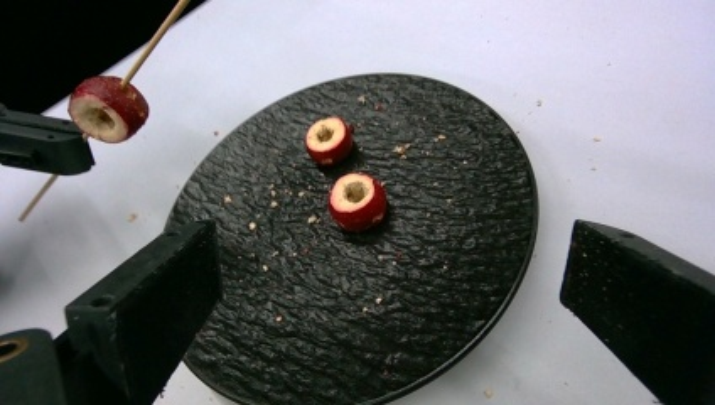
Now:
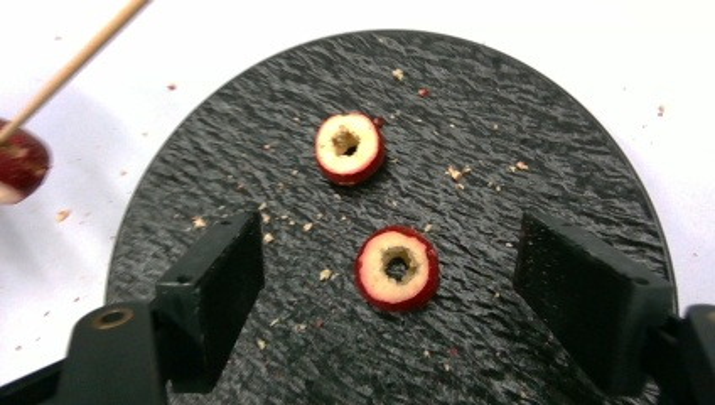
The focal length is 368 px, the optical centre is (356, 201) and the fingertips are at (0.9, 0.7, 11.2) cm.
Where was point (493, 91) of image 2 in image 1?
[421, 99]
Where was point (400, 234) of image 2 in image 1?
[356, 174]
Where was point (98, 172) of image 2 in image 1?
[160, 184]
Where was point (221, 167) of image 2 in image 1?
[243, 167]
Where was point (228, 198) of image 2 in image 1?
[247, 184]
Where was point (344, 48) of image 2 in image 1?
[328, 89]
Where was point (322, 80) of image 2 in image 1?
[313, 109]
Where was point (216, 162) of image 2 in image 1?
[240, 164]
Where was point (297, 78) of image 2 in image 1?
[297, 110]
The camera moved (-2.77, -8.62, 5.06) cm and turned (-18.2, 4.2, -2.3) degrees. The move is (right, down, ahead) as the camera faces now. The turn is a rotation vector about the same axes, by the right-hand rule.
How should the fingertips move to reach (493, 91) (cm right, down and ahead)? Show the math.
In image 1: (421, 99)
Lens distortion: small
With the camera's turn undone = (421, 99) rotated by (18.2, -4.2, 2.3) degrees = (408, -39)
Parallax in y = -39 − 91 = -130 px
Pixels from centre = -39 − 201 = -240 px
Depth = (focal length × move down − pixels from centre × move ahead) / parallax = (368 × (-8.62) − (-240) × 5.06) / (-130) = (-3172.16 − (-1214.4)) / (-130) = -1957.76 / (-130) = 15.1 cm
Right of the camera = (x − centre x) × depth / focal length = (493 − 356) × 15.1 / 368 = 5.6 cm
Down from the camera = (y − centre y) × depth / focal length = (91 − 201) × 15.1 / 368 = -4.5 cm
From the fingertips = (right, down, depth) − fingertips = (5.6, -4.5, 15.1) − (0.9, 0.7, 11.2) = (4.7, -5.2, 3.9) cm
Between the fingers? no
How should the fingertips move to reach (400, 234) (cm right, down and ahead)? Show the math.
In image 1: (356, 174)
Lens distortion: small
With the camera's turn undone = (356, 174) rotated by (18.2, -4.2, 2.3) degrees = (331, 49)
Parallax in y = 49 − 234 = -185 px
Pixels from centre = 49 − 201 = -152 px
Depth = (focal length × move down − pixels from centre × move ahead) / parallax = (368 × (-8.62) − (-152) × 5.06) / (-185) = (-3172.16 − (-769.12)) / (-185) = -2403.04 / (-185) = 13.0 cm
Right of the camera = (x − centre x) × depth / focal length = (400 − 356) × 13.0 / 368 = 1.6 cm
Down from the camera = (y − centre y) × depth / focal length = (234 − 201) × 13.0 / 368 = 1.2 cm
From the fingertips = (right, down, depth) − fingertips = (1.6, 1.2, 13.0) − (0.9, 0.7, 11.2) = (0.7, 0.5, 1.8) cm
Between the fingers? no
